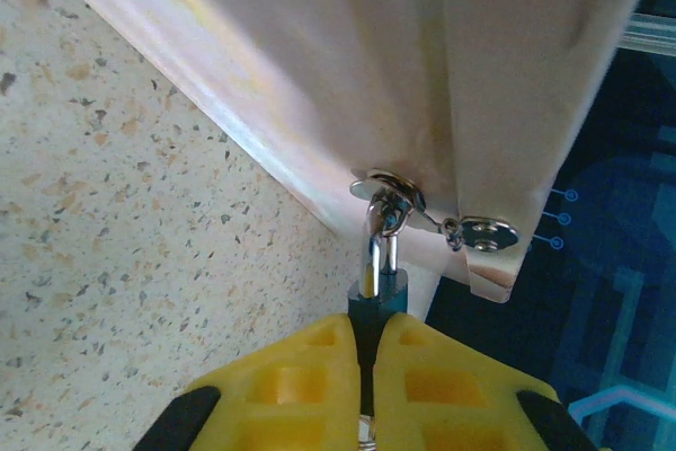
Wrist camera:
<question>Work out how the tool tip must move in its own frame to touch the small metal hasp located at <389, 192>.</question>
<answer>0.005 meters to the right, then 0.027 meters up, then 0.017 meters forward</answer>
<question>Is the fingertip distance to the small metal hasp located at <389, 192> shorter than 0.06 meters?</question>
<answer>Yes</answer>
